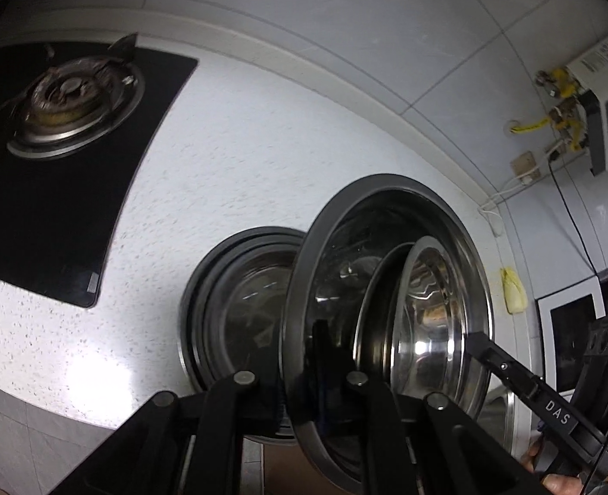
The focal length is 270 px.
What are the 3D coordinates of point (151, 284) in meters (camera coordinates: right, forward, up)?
(-0.130, 0.198, -0.030)

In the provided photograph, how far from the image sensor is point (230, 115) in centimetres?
32.3

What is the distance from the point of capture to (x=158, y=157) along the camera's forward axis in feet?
0.803

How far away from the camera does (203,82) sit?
1.058ft

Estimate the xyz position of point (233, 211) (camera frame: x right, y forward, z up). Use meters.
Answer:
(-0.074, 0.269, 0.038)

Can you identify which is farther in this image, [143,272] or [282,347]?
[143,272]

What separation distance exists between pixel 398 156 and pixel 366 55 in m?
0.230

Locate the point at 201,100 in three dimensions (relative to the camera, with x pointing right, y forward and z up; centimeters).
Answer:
(-14.1, 30.6, 20.3)

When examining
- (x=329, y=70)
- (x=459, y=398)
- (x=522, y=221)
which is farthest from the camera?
(x=522, y=221)

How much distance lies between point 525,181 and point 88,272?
3.514ft

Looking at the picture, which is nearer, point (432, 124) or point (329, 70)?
point (329, 70)

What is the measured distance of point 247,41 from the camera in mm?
358

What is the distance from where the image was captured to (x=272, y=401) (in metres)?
0.069

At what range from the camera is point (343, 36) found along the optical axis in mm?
363

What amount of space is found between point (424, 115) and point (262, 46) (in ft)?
1.261

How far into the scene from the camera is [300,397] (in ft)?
0.270

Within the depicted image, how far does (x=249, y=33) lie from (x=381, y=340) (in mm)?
507

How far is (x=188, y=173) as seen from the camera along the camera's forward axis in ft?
0.843

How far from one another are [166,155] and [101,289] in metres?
0.158

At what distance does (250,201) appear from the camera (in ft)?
0.935

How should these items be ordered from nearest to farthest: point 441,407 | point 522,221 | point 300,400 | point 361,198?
point 441,407 → point 300,400 → point 361,198 → point 522,221

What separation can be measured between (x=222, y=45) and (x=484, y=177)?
2.617 feet

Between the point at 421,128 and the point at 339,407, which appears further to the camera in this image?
the point at 421,128
